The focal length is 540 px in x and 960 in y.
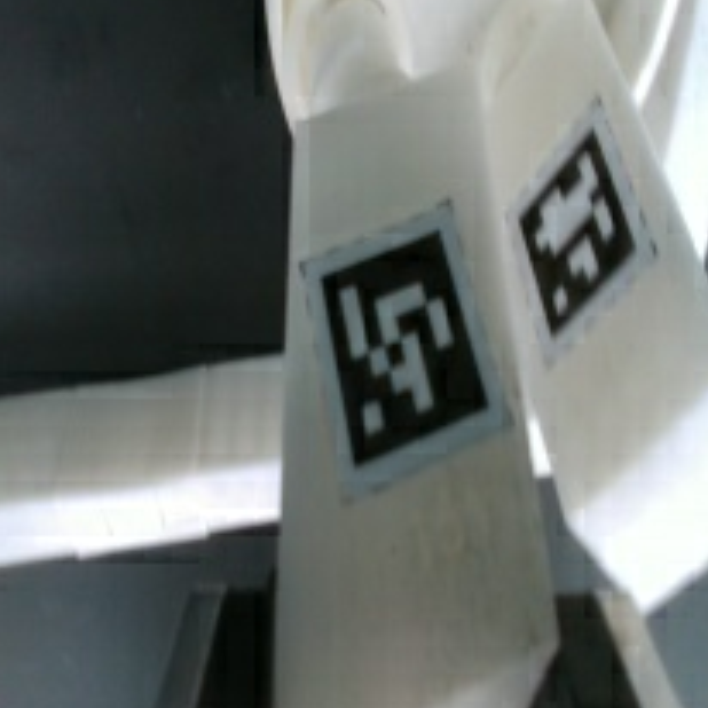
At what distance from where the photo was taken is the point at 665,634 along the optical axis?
333mm

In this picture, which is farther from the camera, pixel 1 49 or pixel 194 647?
pixel 1 49

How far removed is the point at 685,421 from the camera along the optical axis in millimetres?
100

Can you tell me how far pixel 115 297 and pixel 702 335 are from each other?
0.184 metres

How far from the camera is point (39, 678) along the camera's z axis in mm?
316

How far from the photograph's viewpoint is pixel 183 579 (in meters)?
0.281

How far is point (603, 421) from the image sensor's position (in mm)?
110

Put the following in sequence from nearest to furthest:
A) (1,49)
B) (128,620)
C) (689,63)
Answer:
(689,63)
(1,49)
(128,620)

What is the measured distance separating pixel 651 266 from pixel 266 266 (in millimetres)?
130

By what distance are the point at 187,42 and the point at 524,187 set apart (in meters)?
0.101

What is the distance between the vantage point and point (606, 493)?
4.28 inches

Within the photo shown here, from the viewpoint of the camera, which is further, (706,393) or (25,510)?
(25,510)

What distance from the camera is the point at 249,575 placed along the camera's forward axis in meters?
0.283

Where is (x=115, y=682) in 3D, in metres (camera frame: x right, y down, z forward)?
(-0.138, 0.107, 0.322)

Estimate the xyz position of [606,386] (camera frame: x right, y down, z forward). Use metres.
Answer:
(0.052, 0.004, 0.110)

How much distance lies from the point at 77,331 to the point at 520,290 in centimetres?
16.5

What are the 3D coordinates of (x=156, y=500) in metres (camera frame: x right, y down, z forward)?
(-0.072, 0.030, 0.202)

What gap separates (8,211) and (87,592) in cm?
13.7

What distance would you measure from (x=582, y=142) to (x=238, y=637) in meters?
0.096

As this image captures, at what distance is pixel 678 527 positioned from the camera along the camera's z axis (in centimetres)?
11.2

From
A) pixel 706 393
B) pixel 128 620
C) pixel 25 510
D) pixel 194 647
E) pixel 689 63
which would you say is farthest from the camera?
pixel 128 620

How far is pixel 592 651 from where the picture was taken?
0.073 m

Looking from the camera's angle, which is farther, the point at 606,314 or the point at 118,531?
the point at 118,531
